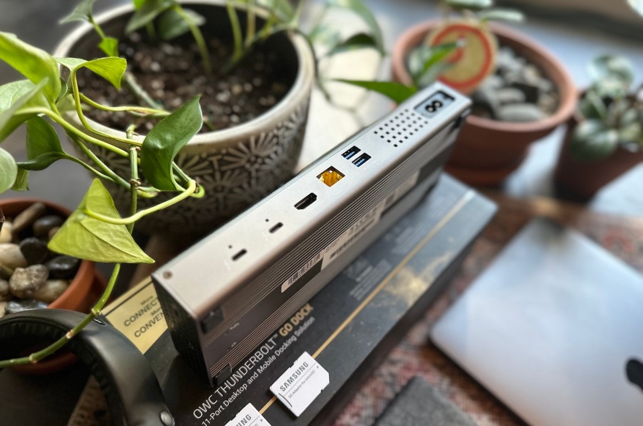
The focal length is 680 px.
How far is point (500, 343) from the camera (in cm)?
56.2
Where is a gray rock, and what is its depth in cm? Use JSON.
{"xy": [520, 113], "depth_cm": 65.3}
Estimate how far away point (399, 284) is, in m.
0.531
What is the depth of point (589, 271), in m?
0.614
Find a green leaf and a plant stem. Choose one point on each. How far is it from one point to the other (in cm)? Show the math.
Green leaf: at (98, 233), depth: about 37.2 cm
Plant stem: at (144, 211), depth: about 38.8 cm
Difference in the image plane: about 2.5 cm
Depth difference = 38.8 - 37.2 = 1.6 cm
Total distance = sqrt(difference in the image plane^2 + depth difference^2) = sqrt(2.5^2 + 1.6^2) = 3.0 cm
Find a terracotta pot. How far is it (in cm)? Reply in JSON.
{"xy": [488, 135], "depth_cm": 61.7}
